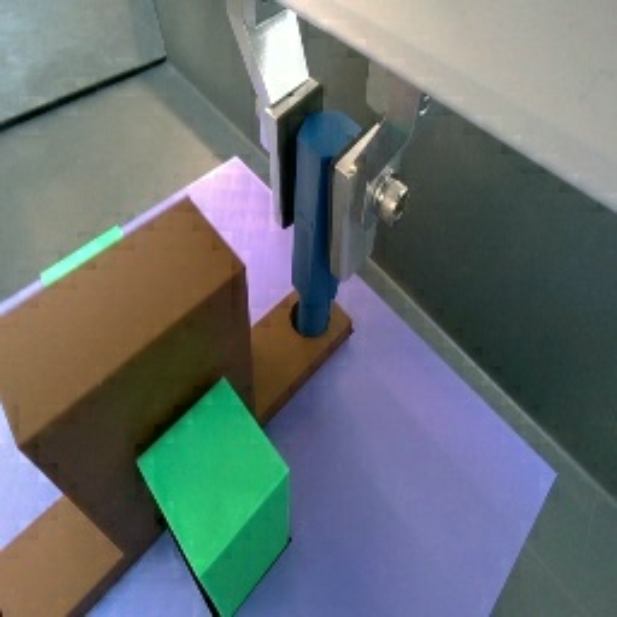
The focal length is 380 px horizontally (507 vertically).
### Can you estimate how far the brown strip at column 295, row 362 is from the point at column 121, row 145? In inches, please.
10.9

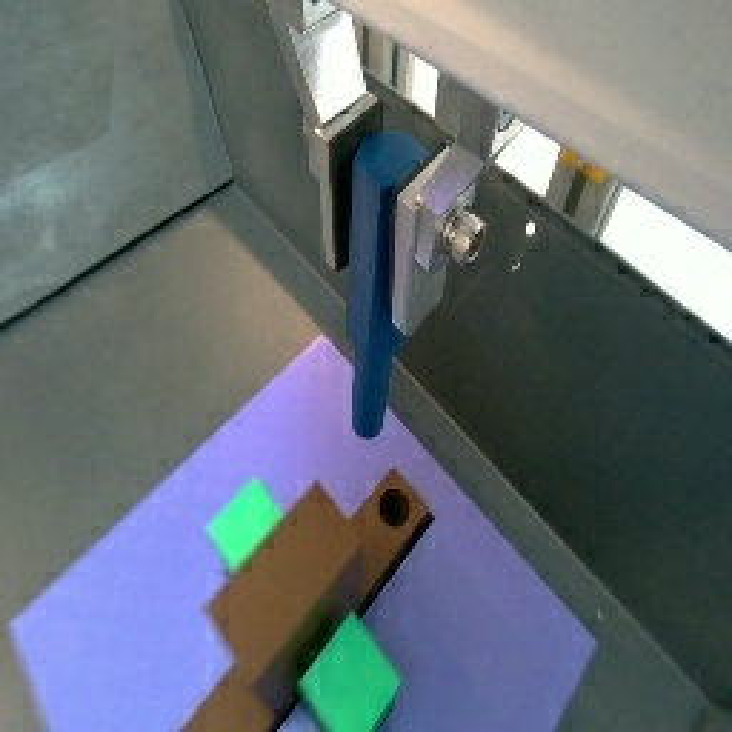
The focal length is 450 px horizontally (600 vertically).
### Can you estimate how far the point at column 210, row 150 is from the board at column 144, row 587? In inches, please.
14.3

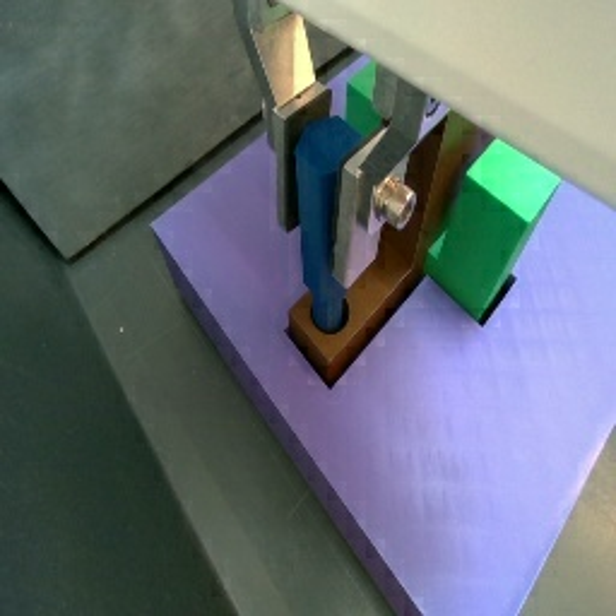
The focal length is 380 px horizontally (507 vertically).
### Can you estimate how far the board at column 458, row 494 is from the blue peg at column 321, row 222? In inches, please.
4.1

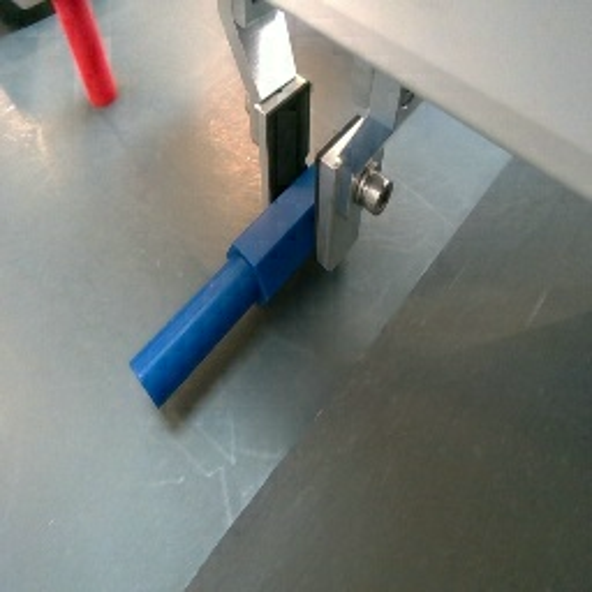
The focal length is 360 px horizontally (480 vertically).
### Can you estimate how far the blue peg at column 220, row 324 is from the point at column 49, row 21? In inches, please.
8.8

